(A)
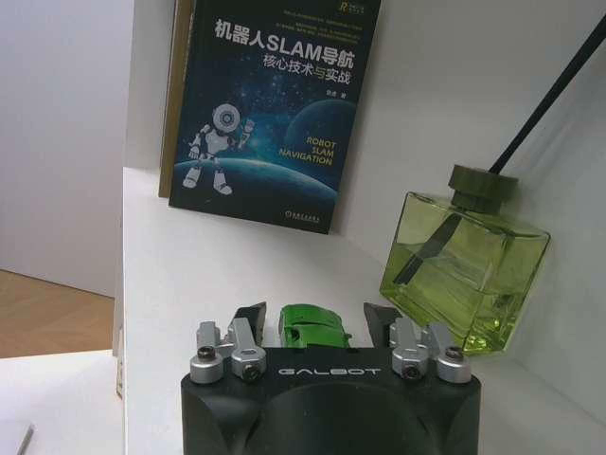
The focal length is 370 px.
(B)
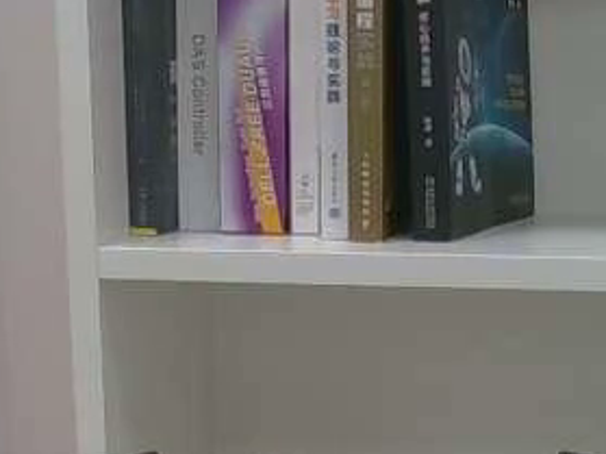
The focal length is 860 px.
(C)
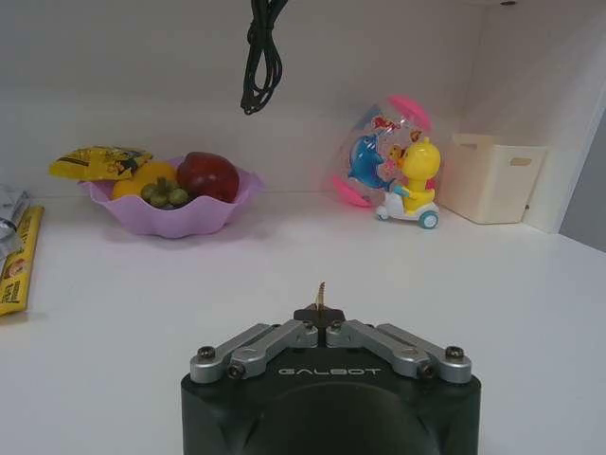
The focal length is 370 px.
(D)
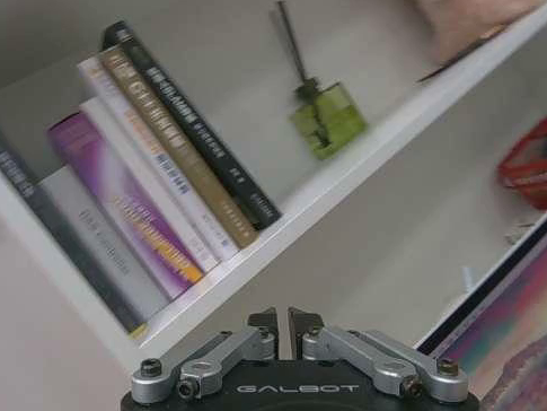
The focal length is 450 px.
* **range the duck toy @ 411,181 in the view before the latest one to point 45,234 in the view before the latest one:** 46.1 cm
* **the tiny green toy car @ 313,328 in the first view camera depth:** 19.3 cm
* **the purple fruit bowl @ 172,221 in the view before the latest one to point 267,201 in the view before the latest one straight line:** 20.7 cm
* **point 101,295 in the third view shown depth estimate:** 31.3 cm
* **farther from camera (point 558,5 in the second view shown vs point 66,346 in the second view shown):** point 66,346 in the second view shown
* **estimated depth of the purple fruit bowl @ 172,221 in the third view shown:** 39.7 cm
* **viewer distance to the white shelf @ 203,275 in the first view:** 27.6 cm
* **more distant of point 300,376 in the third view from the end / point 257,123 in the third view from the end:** point 300,376 in the third view from the end
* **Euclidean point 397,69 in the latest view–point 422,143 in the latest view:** 14.6 cm
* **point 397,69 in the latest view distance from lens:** 83.6 cm
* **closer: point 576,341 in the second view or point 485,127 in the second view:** point 485,127 in the second view
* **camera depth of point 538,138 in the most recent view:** 95.9 cm
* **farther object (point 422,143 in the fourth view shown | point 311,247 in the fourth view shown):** point 422,143 in the fourth view shown
